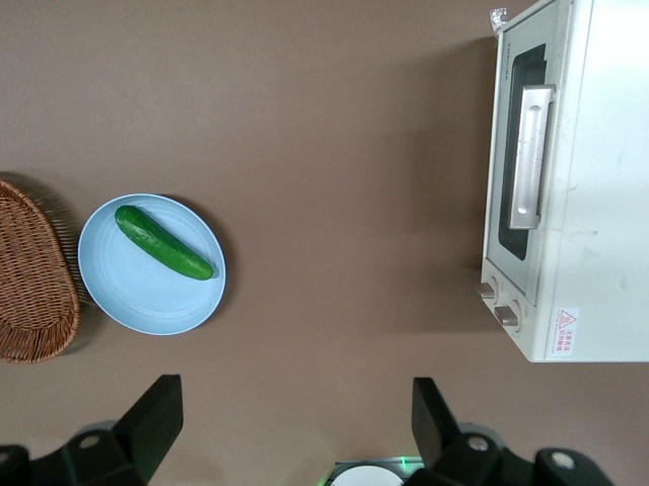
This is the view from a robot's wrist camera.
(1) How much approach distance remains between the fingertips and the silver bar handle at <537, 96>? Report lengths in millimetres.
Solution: 215 millimetres
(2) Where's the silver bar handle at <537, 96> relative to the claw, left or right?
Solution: right
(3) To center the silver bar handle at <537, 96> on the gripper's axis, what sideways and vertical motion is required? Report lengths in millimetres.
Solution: 195 millimetres right, 159 millimetres up
